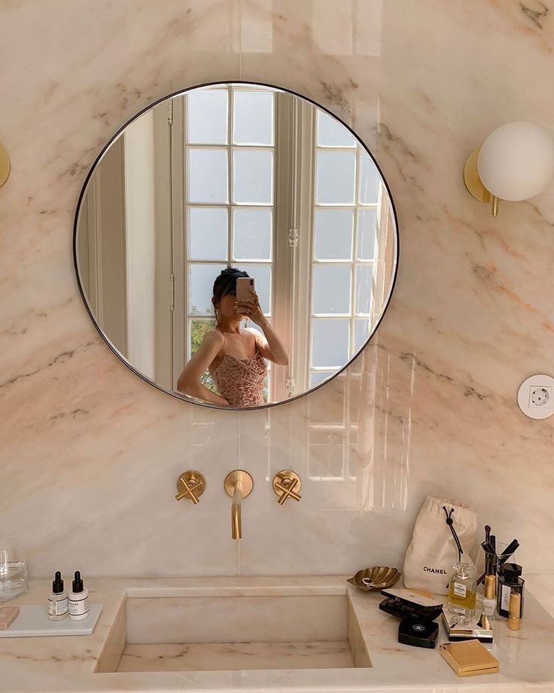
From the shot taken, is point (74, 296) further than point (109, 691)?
Yes

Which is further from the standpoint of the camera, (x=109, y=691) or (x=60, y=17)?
(x=60, y=17)

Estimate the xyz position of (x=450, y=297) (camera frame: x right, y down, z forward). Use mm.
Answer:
(391, -111, 1533)

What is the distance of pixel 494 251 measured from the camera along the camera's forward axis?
1.53 meters

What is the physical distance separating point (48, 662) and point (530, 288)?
1.24 meters

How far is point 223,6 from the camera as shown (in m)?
1.44

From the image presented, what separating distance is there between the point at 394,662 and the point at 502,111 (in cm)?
116

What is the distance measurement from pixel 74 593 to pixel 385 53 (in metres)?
1.30

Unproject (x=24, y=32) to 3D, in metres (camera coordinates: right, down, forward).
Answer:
(-0.53, -0.66, 1.42)

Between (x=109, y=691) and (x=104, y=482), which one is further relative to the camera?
(x=104, y=482)

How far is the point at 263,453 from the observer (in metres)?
1.55

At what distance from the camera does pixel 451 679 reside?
1.18 meters

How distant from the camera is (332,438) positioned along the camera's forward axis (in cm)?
156

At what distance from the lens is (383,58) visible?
1470mm

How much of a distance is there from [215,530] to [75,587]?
13.3 inches

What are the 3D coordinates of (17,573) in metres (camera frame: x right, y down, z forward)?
(-0.56, 0.49, 1.46)

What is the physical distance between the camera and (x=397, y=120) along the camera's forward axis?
1.49 m

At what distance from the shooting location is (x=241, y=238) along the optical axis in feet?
4.77

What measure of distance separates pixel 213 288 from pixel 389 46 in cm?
65

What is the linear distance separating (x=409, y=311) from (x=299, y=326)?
256 millimetres

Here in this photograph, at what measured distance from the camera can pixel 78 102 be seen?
1.44 meters
